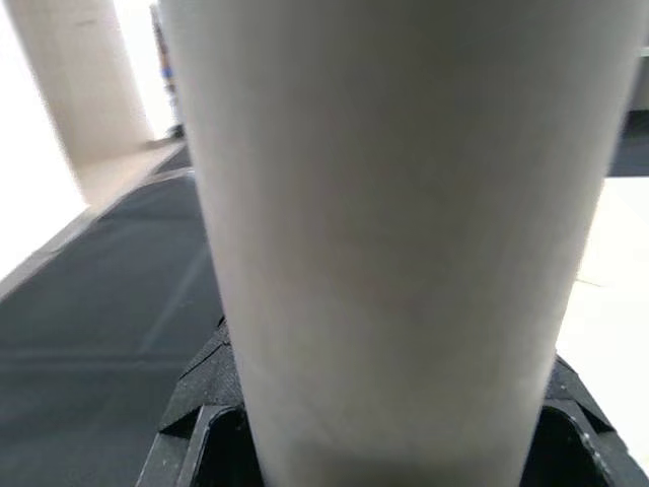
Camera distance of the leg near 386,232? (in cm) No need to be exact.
roughly 4 cm

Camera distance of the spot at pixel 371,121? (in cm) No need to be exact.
roughly 4 cm

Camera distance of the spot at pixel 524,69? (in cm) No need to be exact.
roughly 4 cm

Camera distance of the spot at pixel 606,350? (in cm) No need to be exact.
roughly 22 cm

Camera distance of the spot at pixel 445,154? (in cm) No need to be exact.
roughly 4 cm

